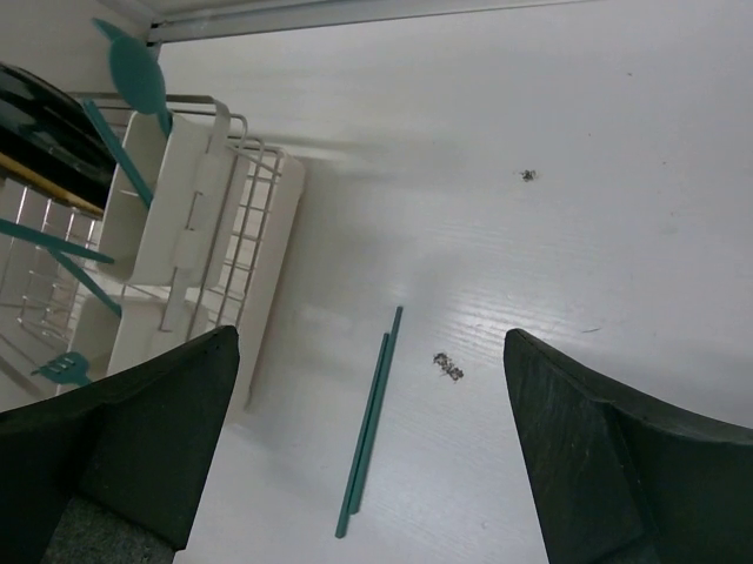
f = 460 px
The dish rack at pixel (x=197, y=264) — depth? Use centimeters.
=> 37.2
Determine if the dish rack is positioned left of the end effector.
=> Yes.
How far does the slim teal utensil at pixel (x=344, y=517) sit to either side of the jaws? Use centimeters. Count right as positive.
=> -3.2
How deep is the slim teal utensil at pixel (x=344, y=517) relative to the fingertips, in the gripper's pointing direction? Use centimeters.
=> 1.9
